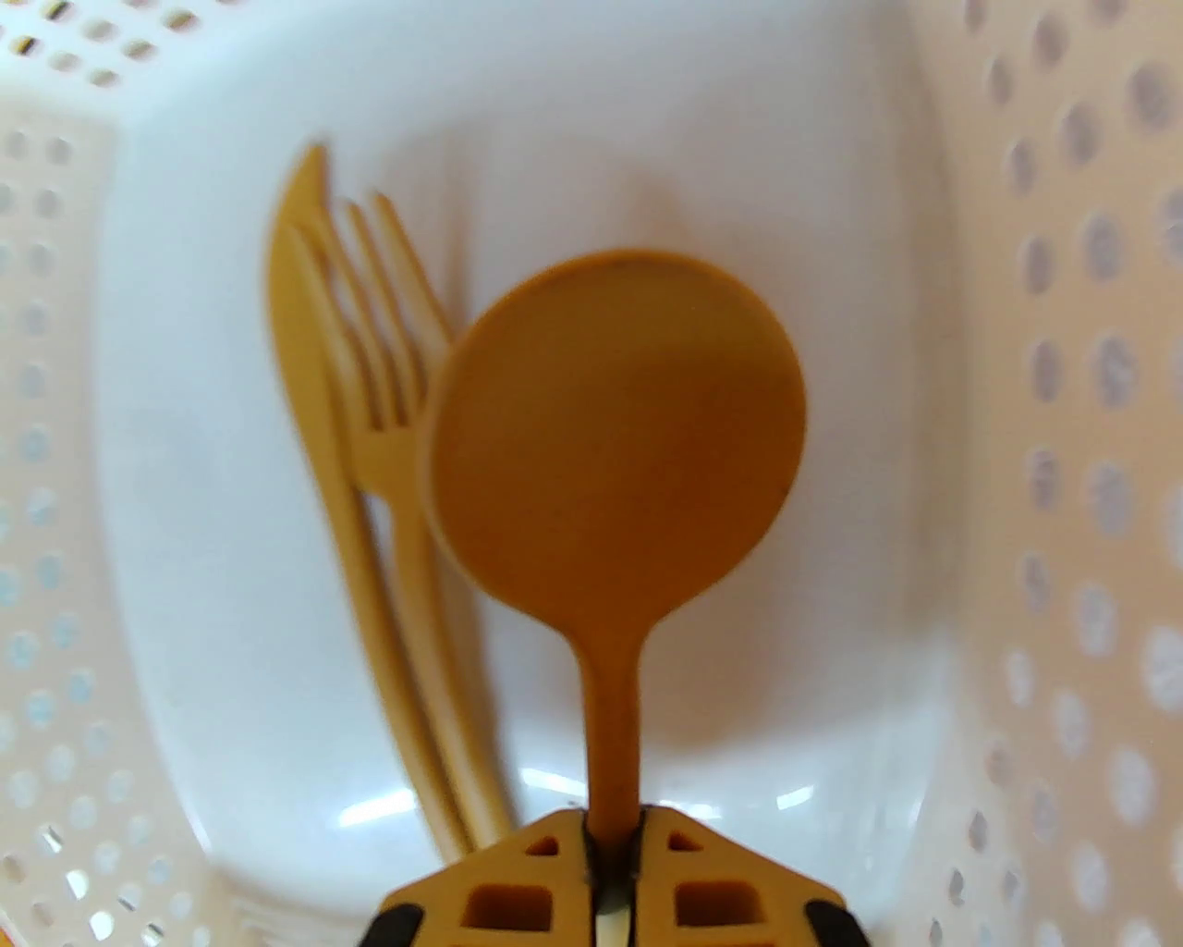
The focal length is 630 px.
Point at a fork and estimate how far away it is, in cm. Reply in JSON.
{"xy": [380, 379], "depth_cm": 9.7}
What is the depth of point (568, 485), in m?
0.073
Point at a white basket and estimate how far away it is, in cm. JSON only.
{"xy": [946, 185], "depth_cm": 8.0}
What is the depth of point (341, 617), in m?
0.109
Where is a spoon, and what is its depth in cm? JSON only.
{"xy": [614, 432], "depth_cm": 7.2}
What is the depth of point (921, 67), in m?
0.075
